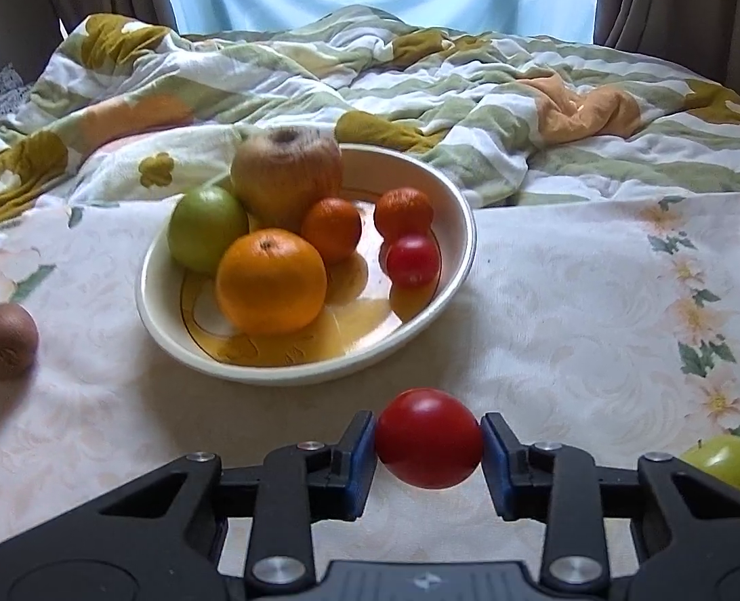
From the lens, the spot at [137, 108] is about 83.9 centimeters away.
The estimated depth of the spot at [52, 409] from the camera is 25.6 centimeters.
Of the two, the spot at [476, 112] and the spot at [400, 167], the farther is the spot at [476, 112].
As the crow flies, the spot at [405, 186] to the spot at [229, 453] is 20.1 centimeters.
In this image, the depth of the spot at [405, 186] is roughly 32.9 centimeters.
